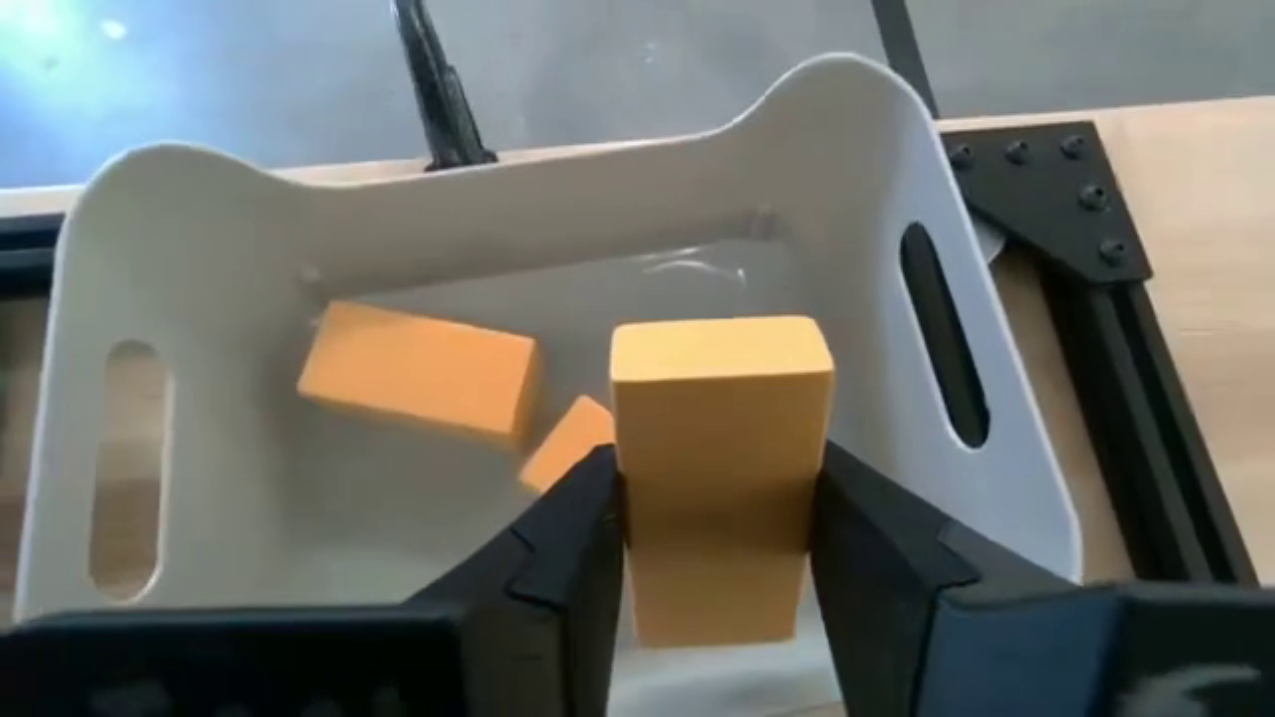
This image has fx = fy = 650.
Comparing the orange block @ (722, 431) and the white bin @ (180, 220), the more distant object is the white bin.
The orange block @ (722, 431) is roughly 3 cm across.
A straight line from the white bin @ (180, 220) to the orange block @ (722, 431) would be 15 cm long.
